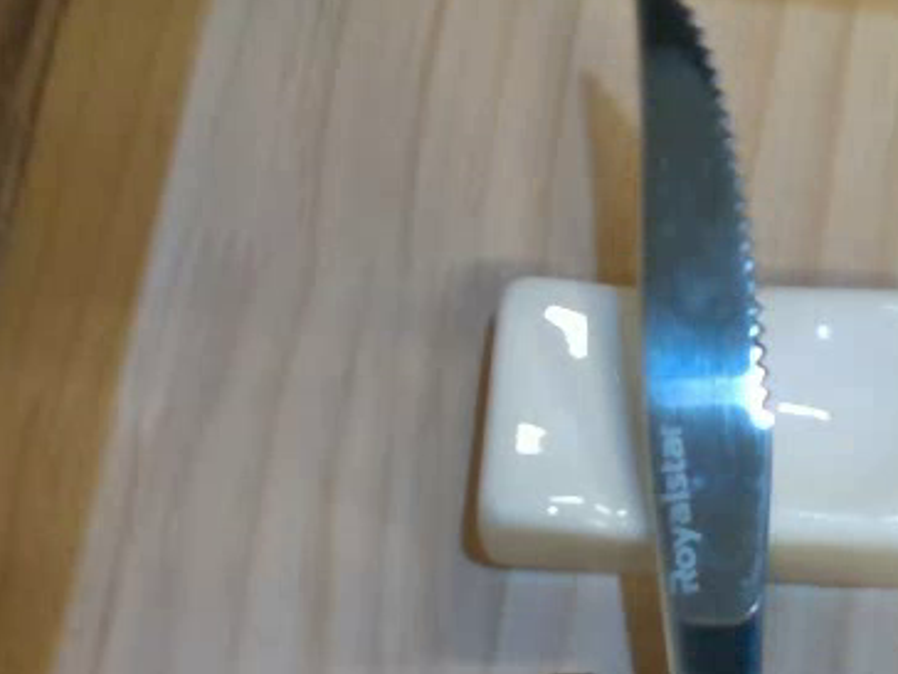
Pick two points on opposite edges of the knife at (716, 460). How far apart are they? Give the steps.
True size: about 1.7 cm
Edges: (647, 463), (768, 459)
Size in pixels = sqrt((768 - 647)^2 + (463 - 459)^2) = 121 px
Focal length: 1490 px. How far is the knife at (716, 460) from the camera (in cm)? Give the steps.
Depth = focal length * true size / size in pixels = 1490 * 1.7 / 121 = 20.9 cm
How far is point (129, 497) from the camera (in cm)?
24.6
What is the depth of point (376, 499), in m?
0.242
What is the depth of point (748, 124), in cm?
25.0
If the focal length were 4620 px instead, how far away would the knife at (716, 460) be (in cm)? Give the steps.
Depth = focal length * true size / size in pixels = 4620 * 1.7 / 121 = 64.9 cm
